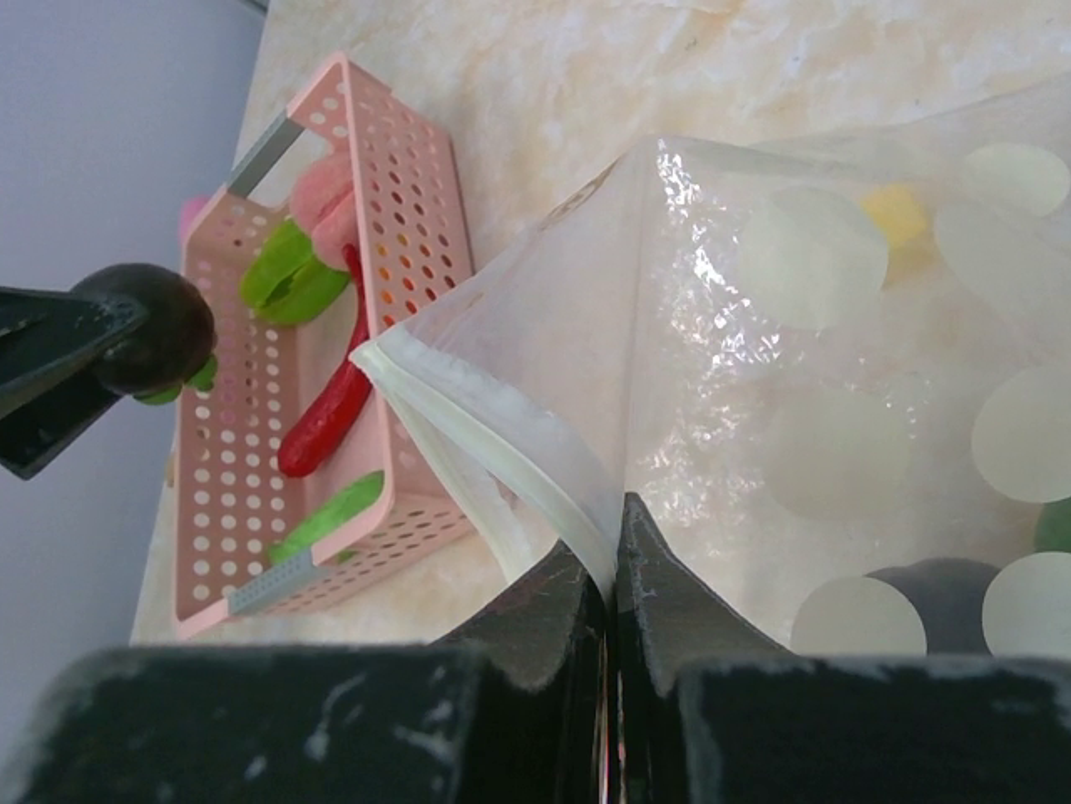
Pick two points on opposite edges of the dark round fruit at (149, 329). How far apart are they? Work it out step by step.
Actual span ≈ 5.8 cm
Endpoints: (133, 263), (163, 387)
Span in pixels = √((163 - 133)² + (387 - 263)²) = 128 px
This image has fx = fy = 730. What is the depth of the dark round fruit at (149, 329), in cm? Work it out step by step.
Depth = focal length · actual span / span in pixels = 730 · 5.8 / 128 = 33.1 cm
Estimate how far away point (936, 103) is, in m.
0.281
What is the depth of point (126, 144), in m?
0.684
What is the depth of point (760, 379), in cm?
27.7
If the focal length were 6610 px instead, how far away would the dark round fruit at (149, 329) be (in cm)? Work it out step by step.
Depth = focal length · actual span / span in pixels = 6610 · 5.8 / 128 = 299.5 cm
